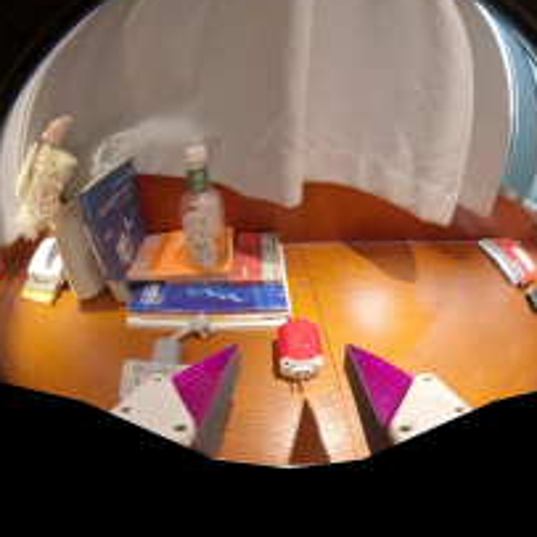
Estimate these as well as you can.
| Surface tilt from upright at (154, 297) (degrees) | 88 |
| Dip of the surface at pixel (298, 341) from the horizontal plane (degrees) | 2 |
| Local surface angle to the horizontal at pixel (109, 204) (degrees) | 88 |
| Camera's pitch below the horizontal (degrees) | 41 |
